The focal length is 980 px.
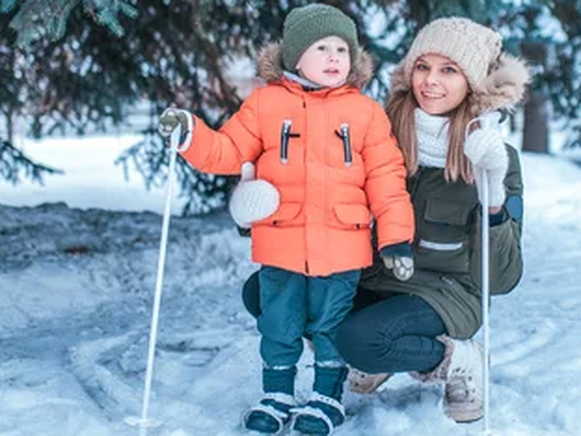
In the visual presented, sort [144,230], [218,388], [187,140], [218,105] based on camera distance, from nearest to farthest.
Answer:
1. [187,140]
2. [218,388]
3. [144,230]
4. [218,105]

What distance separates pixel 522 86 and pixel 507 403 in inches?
47.6

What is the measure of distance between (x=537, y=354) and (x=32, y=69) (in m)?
5.83

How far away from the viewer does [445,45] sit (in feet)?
11.4

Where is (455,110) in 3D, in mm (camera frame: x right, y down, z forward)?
(613, -399, 3590)

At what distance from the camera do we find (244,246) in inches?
277

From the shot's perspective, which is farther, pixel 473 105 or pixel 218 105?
pixel 218 105

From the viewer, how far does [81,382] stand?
421 centimetres

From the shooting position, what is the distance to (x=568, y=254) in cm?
763

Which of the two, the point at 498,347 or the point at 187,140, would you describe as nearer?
the point at 187,140

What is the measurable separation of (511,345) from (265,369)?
5.16ft

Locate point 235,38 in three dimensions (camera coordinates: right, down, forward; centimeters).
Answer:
(-48, -159, 868)

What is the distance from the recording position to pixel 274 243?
344 centimetres

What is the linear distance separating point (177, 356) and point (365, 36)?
14.6 ft

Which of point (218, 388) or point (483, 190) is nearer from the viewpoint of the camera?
point (483, 190)

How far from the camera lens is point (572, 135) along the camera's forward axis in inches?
647

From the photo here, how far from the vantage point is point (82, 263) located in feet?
20.0

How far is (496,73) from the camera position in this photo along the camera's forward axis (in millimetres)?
3533

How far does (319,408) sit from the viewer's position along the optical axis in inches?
137

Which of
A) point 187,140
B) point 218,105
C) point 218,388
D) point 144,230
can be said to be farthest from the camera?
point 218,105

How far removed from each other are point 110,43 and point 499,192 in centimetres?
564

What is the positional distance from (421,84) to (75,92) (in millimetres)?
5841

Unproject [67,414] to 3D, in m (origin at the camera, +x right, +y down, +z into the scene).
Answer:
(-0.81, 0.72, 3.70)
